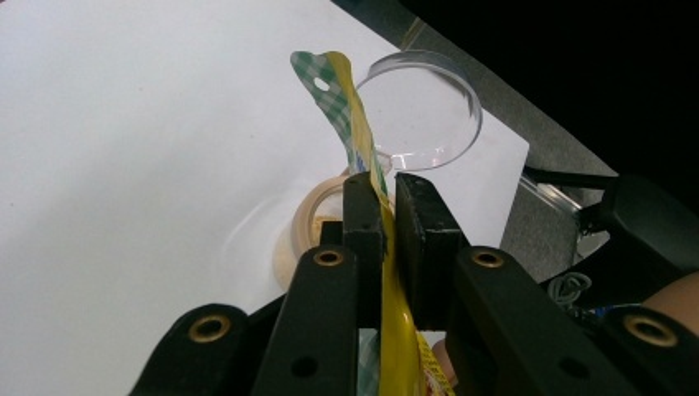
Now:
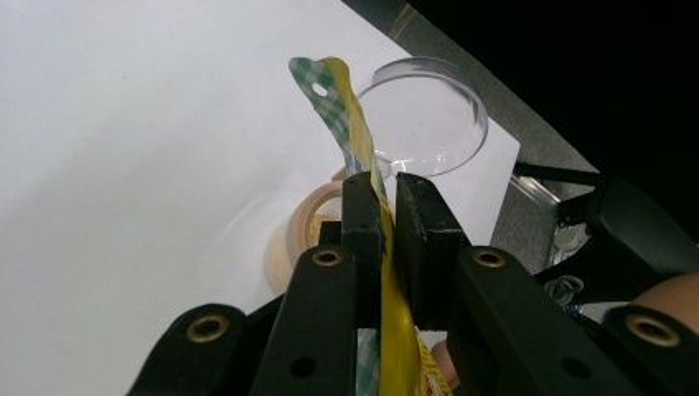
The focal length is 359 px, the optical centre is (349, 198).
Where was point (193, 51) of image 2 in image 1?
[205, 63]
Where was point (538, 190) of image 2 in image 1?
[559, 198]
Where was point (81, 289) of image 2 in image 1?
[98, 287]
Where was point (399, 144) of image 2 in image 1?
[398, 138]
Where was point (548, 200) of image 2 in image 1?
[569, 207]
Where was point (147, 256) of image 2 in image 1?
[160, 255]
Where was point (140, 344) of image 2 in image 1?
[153, 340]
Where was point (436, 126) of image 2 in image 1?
[433, 118]
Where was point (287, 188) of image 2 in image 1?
[295, 190]
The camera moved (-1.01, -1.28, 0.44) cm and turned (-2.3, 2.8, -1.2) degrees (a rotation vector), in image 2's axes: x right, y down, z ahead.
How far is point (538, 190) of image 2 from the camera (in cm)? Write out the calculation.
Same point in image 1: (559, 198)
Lens distortion: small
Without the rotation = (559, 198) rotated by (2.3, -2.8, 1.2) degrees = (536, 188)
Shift in x = 536 − 538 = -2 px, too small to triangulate
Depth ≈ 144.3 cm
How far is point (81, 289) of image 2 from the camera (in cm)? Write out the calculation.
Same point in image 1: (98, 287)
Lens distortion: small
Without the rotation = (98, 287) rotated by (2.3, -2.8, 1.2) degrees = (72, 269)
Shift in y = 269 − 289 = -20 px
Pixels from centre = 269 − 198 = 71 px
Depth = (focal length × move down − pixels from centre × move ahead) ÷ shift = (359 × (-1.28) − 71 × 0.44) ÷ (-20) = (-459.52 − 31.24) ÷ (-20) = -490.76 ÷ (-20) = 24.5 cm
